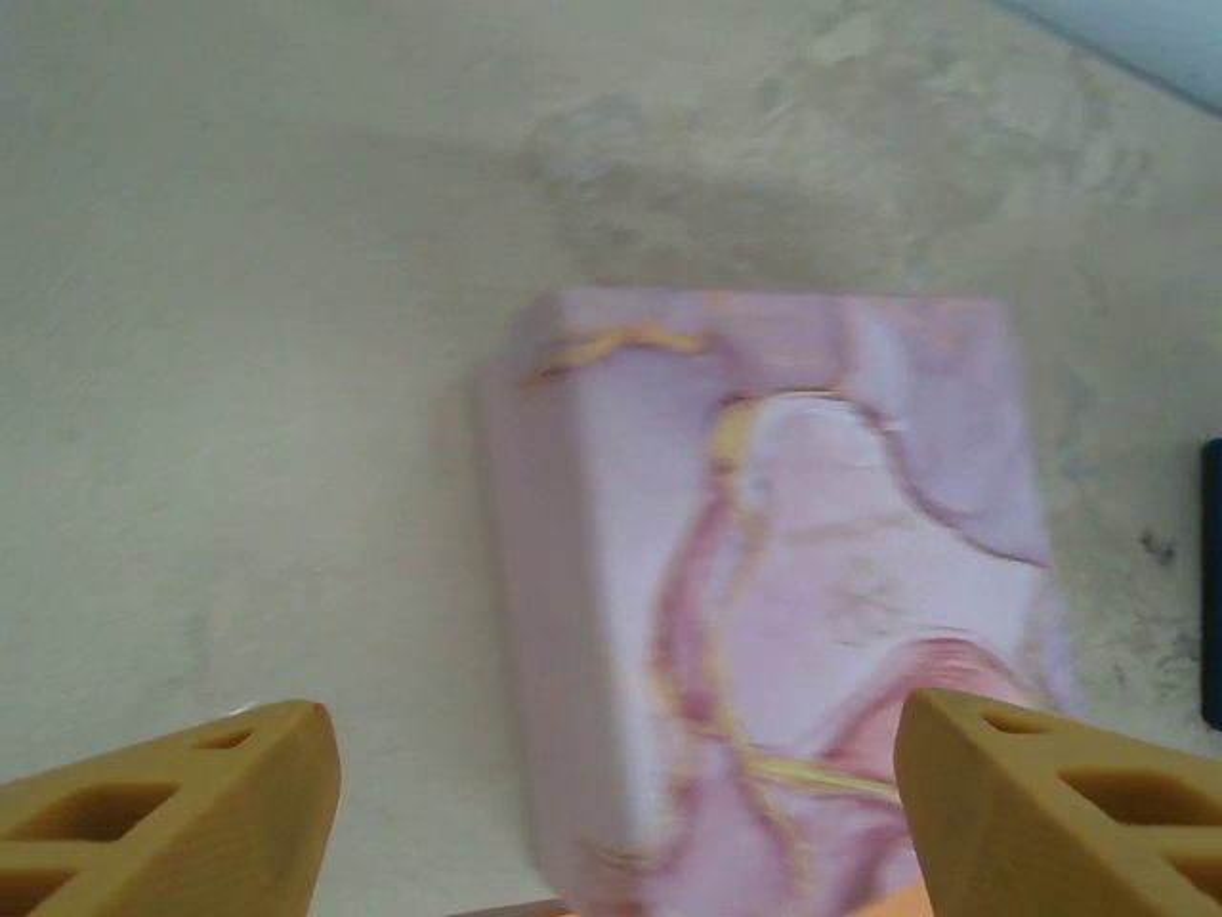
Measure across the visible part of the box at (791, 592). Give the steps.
True span ≈ 16.1 cm
Opposite edges: (505, 628), (1048, 560)
Apparent span = √((1048 − 505)² + (628 − 560)²) = 547 px
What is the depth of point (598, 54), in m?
0.26
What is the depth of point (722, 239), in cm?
27.0
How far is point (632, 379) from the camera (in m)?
0.16
